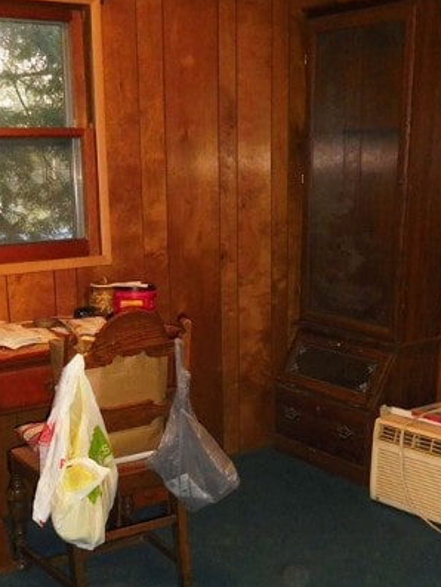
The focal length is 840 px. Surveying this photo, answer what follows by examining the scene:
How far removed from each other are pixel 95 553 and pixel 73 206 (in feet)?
5.07

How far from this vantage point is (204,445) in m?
2.78

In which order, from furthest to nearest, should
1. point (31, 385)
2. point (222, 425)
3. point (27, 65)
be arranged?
point (222, 425) > point (27, 65) > point (31, 385)

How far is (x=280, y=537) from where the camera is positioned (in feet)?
10.6

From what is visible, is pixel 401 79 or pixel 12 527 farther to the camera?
pixel 401 79

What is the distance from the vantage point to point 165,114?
12.3 feet

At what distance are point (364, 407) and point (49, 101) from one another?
1861 mm

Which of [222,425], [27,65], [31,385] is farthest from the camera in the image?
[222,425]

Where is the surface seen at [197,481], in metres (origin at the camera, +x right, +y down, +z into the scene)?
(-0.08, 0.63, 2.76)

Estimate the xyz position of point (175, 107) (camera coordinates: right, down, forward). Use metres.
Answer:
(-0.20, -0.81, 3.79)

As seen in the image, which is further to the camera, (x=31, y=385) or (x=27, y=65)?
(x=27, y=65)

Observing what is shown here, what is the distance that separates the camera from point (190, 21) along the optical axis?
149 inches

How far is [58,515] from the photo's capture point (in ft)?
7.84

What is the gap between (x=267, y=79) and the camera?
13.3 feet

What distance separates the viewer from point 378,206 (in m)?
3.74

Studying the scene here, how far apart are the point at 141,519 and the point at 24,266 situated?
1.16 metres

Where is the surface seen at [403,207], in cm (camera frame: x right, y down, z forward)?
(76, -35, 362)

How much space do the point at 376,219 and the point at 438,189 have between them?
0.29 metres

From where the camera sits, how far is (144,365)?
264cm

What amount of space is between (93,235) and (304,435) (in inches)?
54.5

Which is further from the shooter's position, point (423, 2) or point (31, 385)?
point (423, 2)

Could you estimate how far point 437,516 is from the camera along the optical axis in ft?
10.8

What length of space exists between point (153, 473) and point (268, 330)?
1572 mm
